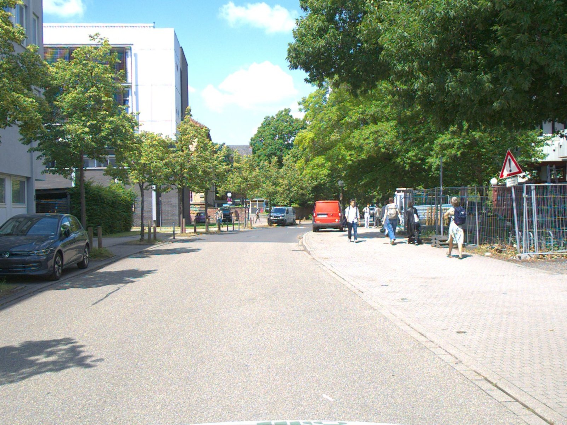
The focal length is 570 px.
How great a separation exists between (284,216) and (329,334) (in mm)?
52986

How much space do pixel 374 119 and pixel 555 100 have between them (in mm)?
26206

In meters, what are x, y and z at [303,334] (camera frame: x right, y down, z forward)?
(0.25, 1.44, 7.10)

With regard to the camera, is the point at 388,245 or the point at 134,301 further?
the point at 388,245

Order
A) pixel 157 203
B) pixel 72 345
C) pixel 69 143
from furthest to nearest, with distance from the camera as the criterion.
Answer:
pixel 157 203, pixel 69 143, pixel 72 345

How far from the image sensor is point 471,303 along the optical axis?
9098 millimetres

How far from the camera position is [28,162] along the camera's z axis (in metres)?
27.0

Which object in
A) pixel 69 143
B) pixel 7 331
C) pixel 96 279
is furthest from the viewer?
pixel 69 143

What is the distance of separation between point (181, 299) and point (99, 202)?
2467cm

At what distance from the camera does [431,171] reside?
44.0m

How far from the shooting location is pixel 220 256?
62.0ft

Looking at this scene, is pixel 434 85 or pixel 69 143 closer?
pixel 434 85

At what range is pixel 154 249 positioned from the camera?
23606 mm

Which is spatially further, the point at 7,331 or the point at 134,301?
the point at 134,301

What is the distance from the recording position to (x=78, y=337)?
6.90m

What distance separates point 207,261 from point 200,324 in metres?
9.33

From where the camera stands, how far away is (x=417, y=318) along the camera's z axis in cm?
814

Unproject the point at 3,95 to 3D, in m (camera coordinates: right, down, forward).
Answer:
(-5.13, -2.05, 10.37)

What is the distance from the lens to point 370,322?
783 centimetres

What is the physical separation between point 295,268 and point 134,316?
7.11 m

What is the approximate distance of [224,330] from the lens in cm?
734

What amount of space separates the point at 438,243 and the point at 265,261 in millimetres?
6639

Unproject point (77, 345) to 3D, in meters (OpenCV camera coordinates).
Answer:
(-2.38, 1.46, 6.55)
